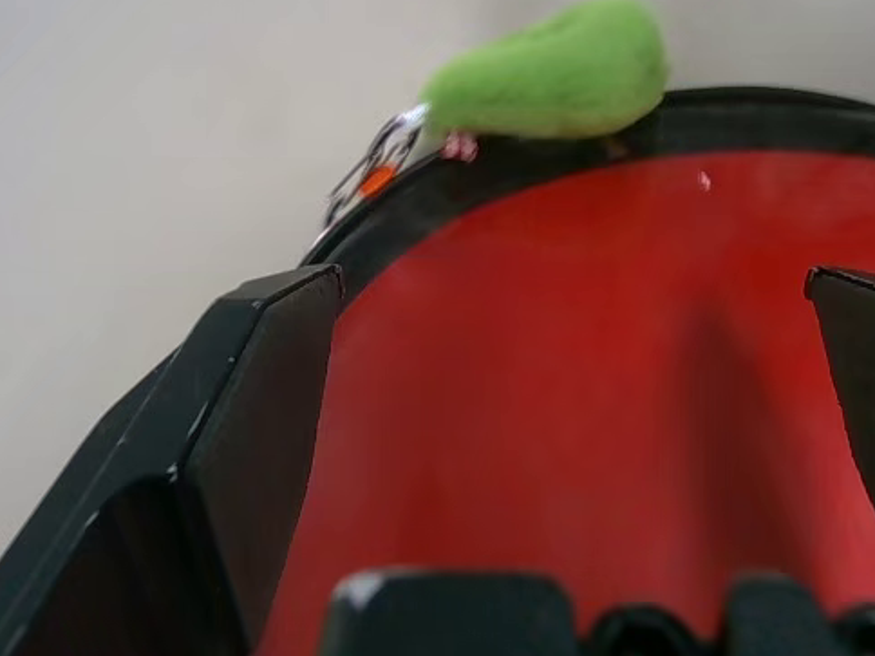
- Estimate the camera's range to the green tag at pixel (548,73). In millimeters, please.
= 155
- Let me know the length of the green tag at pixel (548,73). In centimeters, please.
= 6.1
